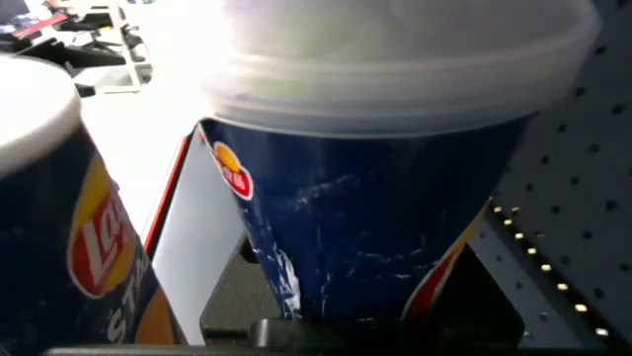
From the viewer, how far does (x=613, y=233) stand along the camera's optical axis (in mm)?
192

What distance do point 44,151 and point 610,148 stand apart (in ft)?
0.876

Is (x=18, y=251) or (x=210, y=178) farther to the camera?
(x=210, y=178)

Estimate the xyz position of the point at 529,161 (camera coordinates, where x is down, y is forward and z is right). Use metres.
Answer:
(-0.013, 0.249, 0.166)

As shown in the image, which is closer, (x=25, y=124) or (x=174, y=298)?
(x=25, y=124)

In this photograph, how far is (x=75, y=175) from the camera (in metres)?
0.090

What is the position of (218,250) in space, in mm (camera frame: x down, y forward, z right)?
(67, 298, -88)

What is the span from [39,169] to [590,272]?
0.282 metres

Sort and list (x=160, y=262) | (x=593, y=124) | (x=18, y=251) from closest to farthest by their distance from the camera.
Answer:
(x=18, y=251)
(x=593, y=124)
(x=160, y=262)

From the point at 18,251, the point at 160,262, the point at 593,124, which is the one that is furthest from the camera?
the point at 160,262

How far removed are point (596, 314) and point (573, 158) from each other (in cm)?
9.9

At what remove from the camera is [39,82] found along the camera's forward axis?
9.7 centimetres

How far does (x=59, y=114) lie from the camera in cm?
8.6

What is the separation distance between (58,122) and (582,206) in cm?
27.4

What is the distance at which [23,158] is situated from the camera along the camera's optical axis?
75mm

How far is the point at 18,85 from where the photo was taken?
9.4 cm

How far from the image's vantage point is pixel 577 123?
0.689ft

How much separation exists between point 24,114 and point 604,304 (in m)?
0.292

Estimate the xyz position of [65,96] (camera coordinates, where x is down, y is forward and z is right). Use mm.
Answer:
(-24, 93, -72)

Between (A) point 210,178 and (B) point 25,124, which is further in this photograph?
(A) point 210,178

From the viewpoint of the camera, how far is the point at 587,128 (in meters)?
0.204

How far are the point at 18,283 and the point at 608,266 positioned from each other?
0.913 ft

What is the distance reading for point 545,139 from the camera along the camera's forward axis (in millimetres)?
234
